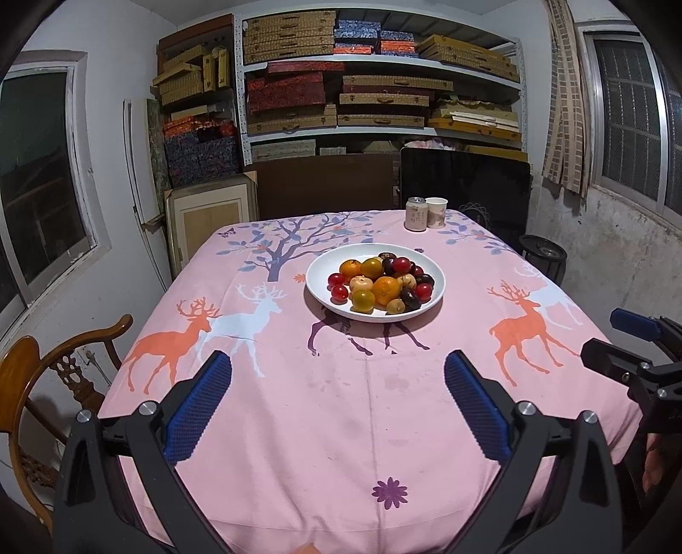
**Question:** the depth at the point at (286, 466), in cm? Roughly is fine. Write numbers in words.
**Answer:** twenty-two centimetres

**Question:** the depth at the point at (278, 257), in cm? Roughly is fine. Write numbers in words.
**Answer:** sixty-two centimetres

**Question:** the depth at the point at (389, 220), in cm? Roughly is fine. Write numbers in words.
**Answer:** eighty centimetres

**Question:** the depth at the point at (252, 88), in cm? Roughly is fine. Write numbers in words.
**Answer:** one hundred eleven centimetres

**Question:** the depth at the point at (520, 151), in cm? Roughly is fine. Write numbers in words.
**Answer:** one hundred thirty-seven centimetres

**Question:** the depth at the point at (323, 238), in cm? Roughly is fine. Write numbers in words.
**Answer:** seventy-one centimetres

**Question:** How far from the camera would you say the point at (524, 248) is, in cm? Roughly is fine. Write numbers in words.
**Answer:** one hundred thirty-one centimetres

